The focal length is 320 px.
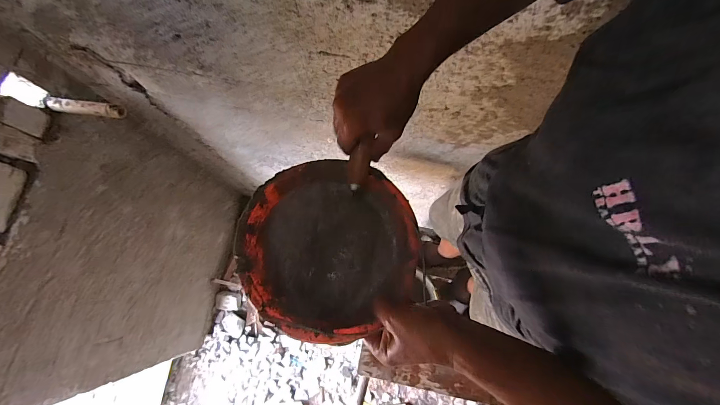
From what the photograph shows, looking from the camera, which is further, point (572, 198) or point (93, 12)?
point (93, 12)

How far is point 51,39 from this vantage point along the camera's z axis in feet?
3.856

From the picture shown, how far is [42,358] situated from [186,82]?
4.606 ft

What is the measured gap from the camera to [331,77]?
1.027 meters

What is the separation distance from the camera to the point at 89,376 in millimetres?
1721

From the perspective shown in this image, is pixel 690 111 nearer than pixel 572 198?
Yes

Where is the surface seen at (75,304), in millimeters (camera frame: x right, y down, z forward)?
(-1356, 485, 1542)

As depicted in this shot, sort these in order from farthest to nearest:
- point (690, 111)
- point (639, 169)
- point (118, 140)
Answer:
point (118, 140), point (639, 169), point (690, 111)

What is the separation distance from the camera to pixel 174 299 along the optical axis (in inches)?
96.78

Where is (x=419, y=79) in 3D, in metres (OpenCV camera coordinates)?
(0.069, -0.142, 0.373)

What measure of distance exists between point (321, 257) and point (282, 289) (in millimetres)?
73

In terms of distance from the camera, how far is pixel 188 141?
198.5 centimetres

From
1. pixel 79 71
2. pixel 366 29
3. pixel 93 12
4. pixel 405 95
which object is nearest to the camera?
pixel 405 95

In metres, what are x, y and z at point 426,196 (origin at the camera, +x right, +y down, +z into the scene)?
(0.423, -0.035, 2.049)

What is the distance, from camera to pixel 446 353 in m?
0.329

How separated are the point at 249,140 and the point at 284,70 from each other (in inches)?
30.26

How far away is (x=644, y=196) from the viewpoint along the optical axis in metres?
0.198

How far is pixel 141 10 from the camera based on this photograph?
0.897 meters

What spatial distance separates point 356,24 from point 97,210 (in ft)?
5.380

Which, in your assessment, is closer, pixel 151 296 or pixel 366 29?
pixel 366 29

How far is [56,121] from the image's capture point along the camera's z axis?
1381 mm

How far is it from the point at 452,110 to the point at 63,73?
5.178 ft

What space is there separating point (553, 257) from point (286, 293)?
343 mm
